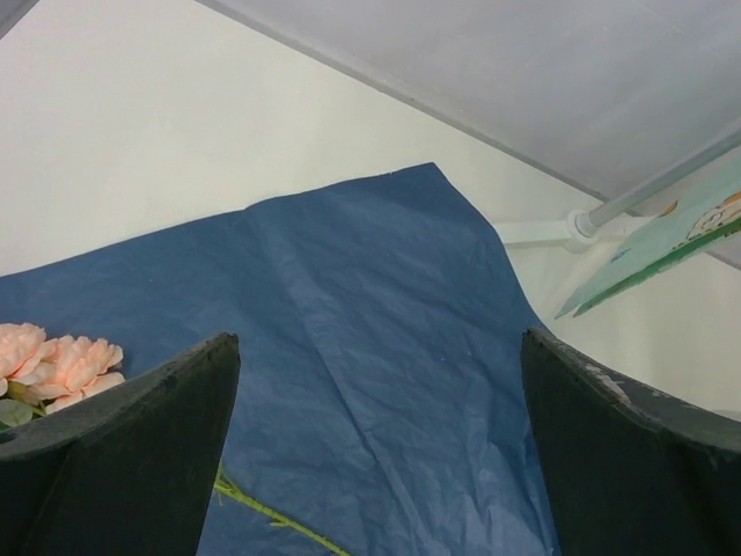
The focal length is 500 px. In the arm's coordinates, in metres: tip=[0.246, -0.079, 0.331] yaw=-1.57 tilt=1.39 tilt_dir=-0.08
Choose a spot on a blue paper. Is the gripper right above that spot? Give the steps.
Blue paper: at (353, 275)
Spot straight below the gripper: (229, 472)
Offset right in the picture ≈ 0.102 m
Offset up in the picture ≈ 0.202 m
Picture right, in the arm's axes = (cos(yaw), sin(yaw)) = (cos(-1.57), sin(-1.57)) = (0.001, -1.000)
Picture up, in the arm's axes = (-sin(yaw), cos(yaw)) = (1.000, 0.001)
Move = offset right × picture right + offset up × picture up = 0.102 × (0.001, -1.000) + 0.202 × (1.000, 0.001) = (0.202, -0.102) m
New position = tip + move = (0.246, -0.079) + (0.202, -0.102) = (0.448, -0.181) m
Distance to move = √(0.202² + (-0.102)²) = 0.226 m
Lined up (within 0.02 m)? 0.226 ≥ 0.02, so no
